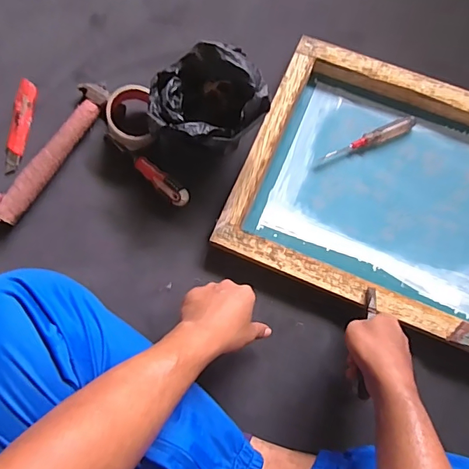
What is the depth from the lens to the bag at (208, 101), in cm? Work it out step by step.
Edge pixels: (148, 102), (270, 102)
True size across the view ~ 18.1 cm
Apparent size = 270 - 148 = 122 px
Focal length ~ 440 px
Distance from the camera = focal length * true size / apparent size = 440 * 18.1 / 122 = 65.3 cm
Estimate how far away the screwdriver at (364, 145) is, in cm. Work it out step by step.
Edge pixels: (313, 166), (416, 120)
True size across the view ~ 18.2 cm
Apparent size = sqrt((416 - 313)**2 + (166 - 120)**2) = 113 px
Distance from the camera = focal length * true size / apparent size = 440 * 18.2 / 113 = 70.9 cm
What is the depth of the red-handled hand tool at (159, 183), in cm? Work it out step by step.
Edge pixels: (133, 160), (187, 203)
True size across the view ~ 10.8 cm
Apparent size = sqrt((187 - 133)**2 + (203 - 160)**2) = 69 px
Distance from the camera = focal length * true size / apparent size = 440 * 10.8 / 69 = 68.9 cm
